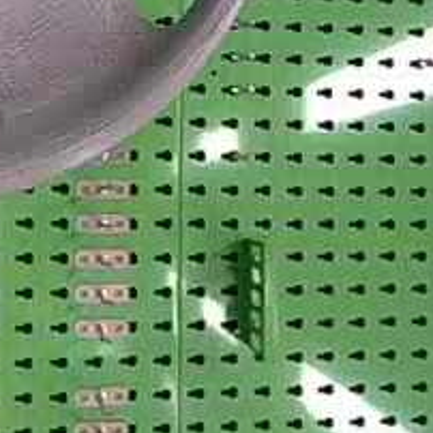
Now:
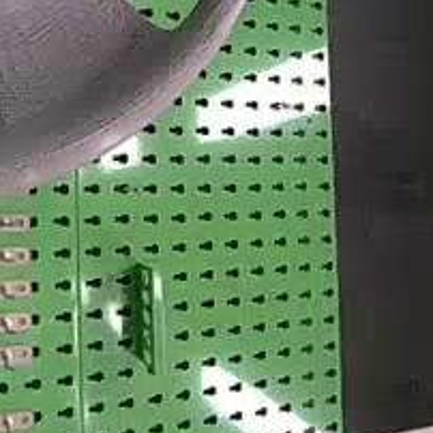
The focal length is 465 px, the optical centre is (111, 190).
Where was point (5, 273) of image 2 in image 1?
[103, 241]
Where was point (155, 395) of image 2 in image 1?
[262, 386]
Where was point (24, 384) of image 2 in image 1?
[119, 360]
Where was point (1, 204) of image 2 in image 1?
[98, 169]
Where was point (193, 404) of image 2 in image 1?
[306, 401]
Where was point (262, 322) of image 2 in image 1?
[392, 316]
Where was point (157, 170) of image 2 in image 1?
[271, 136]
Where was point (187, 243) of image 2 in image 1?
[304, 219]
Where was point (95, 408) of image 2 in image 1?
[194, 393]
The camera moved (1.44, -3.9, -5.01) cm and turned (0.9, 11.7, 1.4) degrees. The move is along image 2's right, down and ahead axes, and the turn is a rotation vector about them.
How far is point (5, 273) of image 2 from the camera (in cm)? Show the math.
Match in image 1: (103, 241)
Lens distortion: small
With the camera's turn undone = (103, 241) rotated by (-0.9, -11.7, -1.4) degrees = (8, 251)
Disparity in y = 251 − 273 = -22 px
Pixels from centre = 251 − 190 = 61 px
Depth = (focal length × move down − pixels from centre × move ahead) ÷ disparity = (465 × (-3.9) − 61 × (-5.01)) ÷ (-22) = (-1813.5 − (-305.61)) ÷ (-22) = -1507.89 ÷ (-22) = 68.5 cm
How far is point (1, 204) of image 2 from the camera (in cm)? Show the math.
Match in image 1: (98, 169)
Lens distortion: small
With the camera's turn undone = (98, 169) rotated by (-0.9, -11.7, -1.4) degrees = (1, 177)
Disparity in y = 177 − 204 = -27 px
Pixels from centre = 177 − 190 = -13 px
Depth = (focal length × move down − pixels from centre × move ahead) ÷ disparity = (465 × (-3.9) − (-13) × (-5.01)) ÷ (-27) = (-1813.5 − 65.13) ÷ (-27) = -1878.63 ÷ (-27) = 69.6 cm
